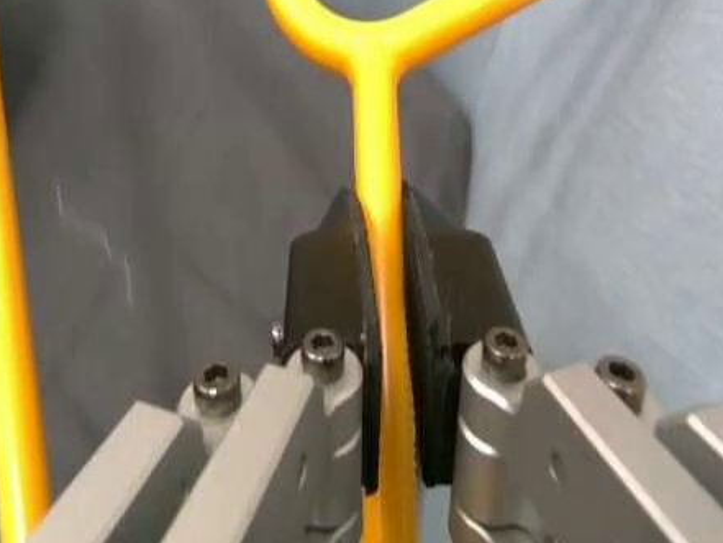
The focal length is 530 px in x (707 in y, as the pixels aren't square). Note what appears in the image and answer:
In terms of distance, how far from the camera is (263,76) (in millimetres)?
377

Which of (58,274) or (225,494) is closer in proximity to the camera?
(225,494)

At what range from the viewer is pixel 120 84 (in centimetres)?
33.6

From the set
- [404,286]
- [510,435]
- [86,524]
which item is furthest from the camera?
[404,286]

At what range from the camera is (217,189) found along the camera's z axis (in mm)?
323

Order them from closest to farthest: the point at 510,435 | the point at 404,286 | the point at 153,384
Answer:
the point at 510,435 < the point at 404,286 < the point at 153,384

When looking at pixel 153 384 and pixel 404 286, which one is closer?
pixel 404 286

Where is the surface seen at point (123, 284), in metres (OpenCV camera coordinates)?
(-0.128, 0.005, 0.279)

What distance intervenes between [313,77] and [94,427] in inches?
9.27

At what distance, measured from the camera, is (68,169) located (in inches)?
11.64

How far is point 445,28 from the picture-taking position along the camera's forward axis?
0.133 metres

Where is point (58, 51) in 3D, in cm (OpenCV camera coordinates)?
(-20.1, -10.9, 33.5)

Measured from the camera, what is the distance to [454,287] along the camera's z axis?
0.336 ft

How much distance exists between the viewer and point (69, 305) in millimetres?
266

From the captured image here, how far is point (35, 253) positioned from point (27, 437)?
0.188 meters

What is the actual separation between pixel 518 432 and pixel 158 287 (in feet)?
0.797

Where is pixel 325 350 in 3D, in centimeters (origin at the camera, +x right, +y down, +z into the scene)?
(-0.6, 0.9, 8.5)

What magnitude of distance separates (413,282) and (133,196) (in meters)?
0.243

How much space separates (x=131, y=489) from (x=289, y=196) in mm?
279

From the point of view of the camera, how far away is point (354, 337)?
0.090 meters

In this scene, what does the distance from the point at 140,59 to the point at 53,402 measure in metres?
0.186

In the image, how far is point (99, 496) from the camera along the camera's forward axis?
0.211 feet

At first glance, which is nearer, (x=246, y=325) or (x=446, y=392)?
(x=446, y=392)
